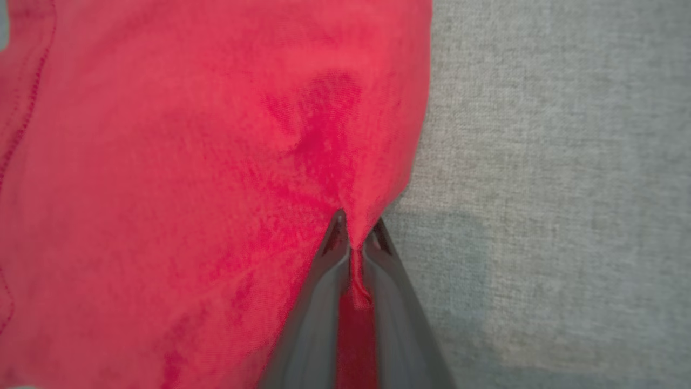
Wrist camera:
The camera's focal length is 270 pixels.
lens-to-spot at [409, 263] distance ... 3.7 in
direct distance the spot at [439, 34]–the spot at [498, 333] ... 4.3 in
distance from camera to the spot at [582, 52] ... 3.6 in
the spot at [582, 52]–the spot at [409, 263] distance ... 3.8 in
